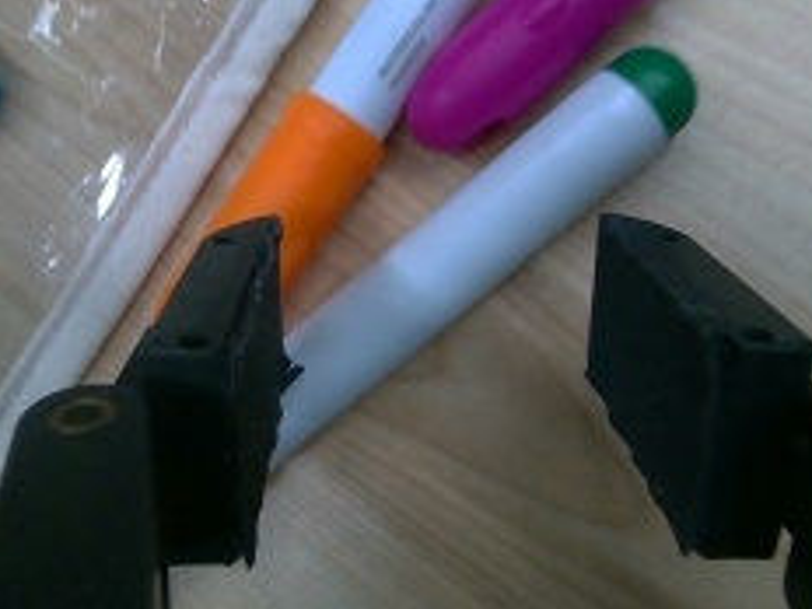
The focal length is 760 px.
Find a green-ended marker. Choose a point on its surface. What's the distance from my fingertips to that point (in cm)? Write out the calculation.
Where the fingertips would meet: at (433, 264), depth ~ 11.2 cm
Green-ended marker: at (509, 211), depth ~ 11.0 cm
Forward = object depth - fingertip depth = 11.0 - 11.2 = -0.2 cm
Right of the fingertips ~ 1.1 cm
Down from the fingertips ~ -0.8 cm
Total distance = sqrt(forward**2 + right**2 + down**2) = sqrt((-0.2)**2 + 1.1**2 + (-0.8)**2) = 1.4 cm
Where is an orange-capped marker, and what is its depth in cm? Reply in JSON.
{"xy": [323, 159], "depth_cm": 11.6}
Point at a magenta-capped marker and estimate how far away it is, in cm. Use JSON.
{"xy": [551, 12], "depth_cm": 11.3}
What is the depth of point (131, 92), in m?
0.136
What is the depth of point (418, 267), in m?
0.111
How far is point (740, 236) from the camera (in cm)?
11.7
